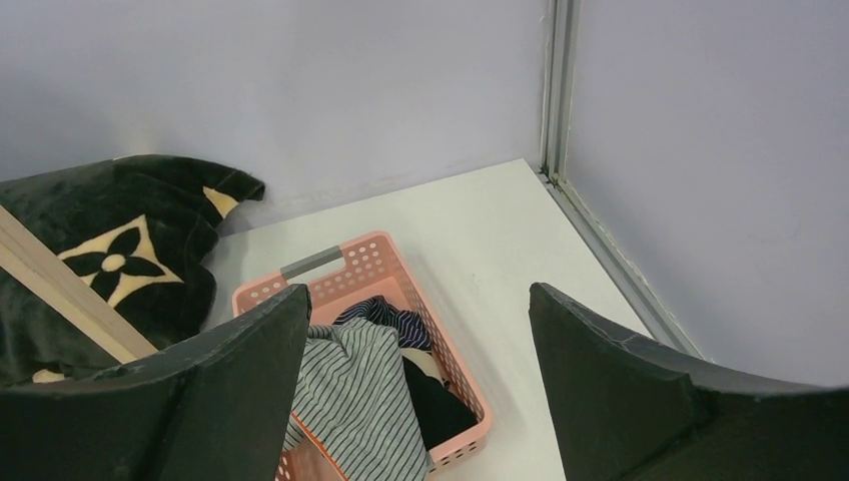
The underwear at (355, 397) is to the right of the end effector, true?
No
How far do the fingertips need to slide left or right to match up with the pink basket at (365, 259)? Roughly is fine.
Something like 74 millimetres left.
Measured only along the gripper's pointing direction, how far away from the fingertips is the underwear at (355, 397)? Roughly is fine.
50 millimetres more.
